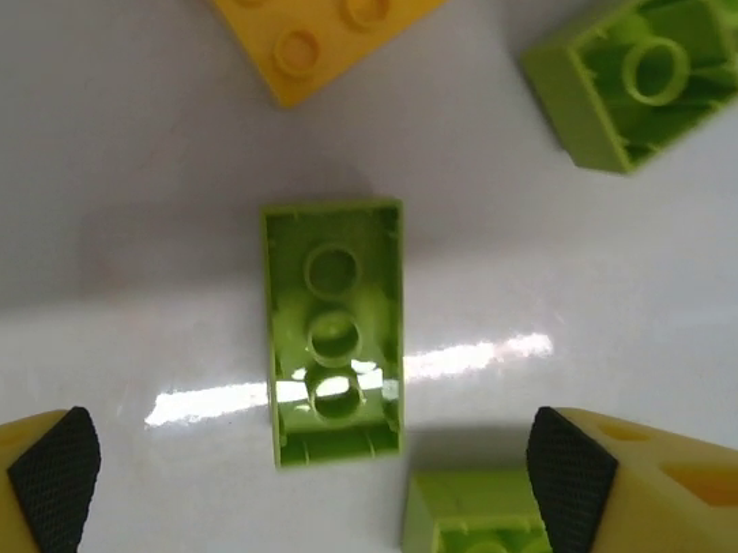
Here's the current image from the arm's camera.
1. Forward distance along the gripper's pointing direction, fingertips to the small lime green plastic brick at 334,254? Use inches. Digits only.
1.5
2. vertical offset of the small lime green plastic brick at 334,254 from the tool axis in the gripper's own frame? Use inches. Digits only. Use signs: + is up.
0.6
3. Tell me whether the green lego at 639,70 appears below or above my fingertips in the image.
Above.
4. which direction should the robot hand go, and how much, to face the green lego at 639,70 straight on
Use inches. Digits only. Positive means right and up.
2.8, 2.2
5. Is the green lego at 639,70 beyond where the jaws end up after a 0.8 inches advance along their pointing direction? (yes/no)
Yes.
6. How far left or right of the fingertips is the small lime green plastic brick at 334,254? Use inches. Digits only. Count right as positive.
0.2
